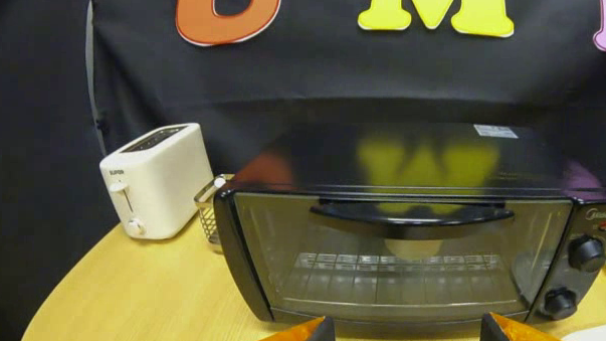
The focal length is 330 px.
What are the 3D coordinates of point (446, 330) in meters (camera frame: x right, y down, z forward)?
(0.126, 0.176, 0.250)

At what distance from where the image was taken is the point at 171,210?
1.637 ft

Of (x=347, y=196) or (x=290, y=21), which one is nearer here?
(x=347, y=196)

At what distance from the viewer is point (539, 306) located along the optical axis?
206 mm

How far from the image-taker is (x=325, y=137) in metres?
0.355

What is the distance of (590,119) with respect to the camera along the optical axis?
489 mm

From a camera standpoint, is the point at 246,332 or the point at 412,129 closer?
the point at 246,332

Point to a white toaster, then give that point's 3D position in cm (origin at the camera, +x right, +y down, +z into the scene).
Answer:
(154, 178), at (-23.7, 1.0, 46.3)

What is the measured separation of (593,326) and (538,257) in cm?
16.8

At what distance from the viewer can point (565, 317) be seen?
19.2cm

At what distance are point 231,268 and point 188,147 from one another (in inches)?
13.73

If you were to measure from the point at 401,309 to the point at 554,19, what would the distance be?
68.8cm

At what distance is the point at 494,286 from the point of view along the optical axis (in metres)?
0.215

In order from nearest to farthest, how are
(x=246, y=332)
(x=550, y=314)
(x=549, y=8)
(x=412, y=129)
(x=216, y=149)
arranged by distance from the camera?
1. (x=550, y=314)
2. (x=246, y=332)
3. (x=412, y=129)
4. (x=549, y=8)
5. (x=216, y=149)

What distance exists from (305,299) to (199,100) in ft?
1.938

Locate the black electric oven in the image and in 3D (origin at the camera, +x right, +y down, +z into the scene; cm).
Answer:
(400, 249), at (7.1, 6.8, 22.7)

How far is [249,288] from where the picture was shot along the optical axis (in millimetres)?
280

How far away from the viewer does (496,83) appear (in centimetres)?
53.4

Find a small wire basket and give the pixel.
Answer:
[206,209]

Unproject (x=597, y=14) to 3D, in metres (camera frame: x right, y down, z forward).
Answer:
(0.591, -0.425, 0.400)
